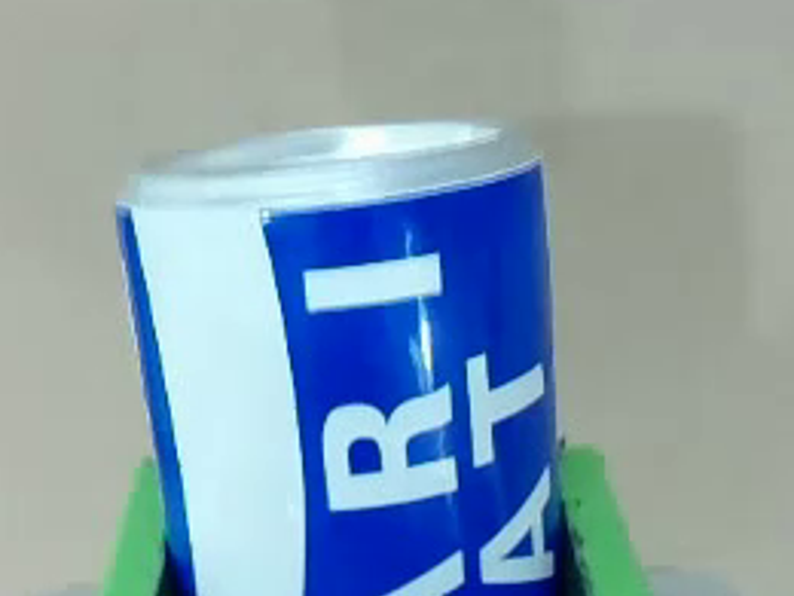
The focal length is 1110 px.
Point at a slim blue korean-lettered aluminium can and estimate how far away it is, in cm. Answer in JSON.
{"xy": [340, 285], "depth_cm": 10.1}
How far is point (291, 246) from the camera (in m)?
0.10
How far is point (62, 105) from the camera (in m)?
0.29
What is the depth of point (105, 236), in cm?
29.8
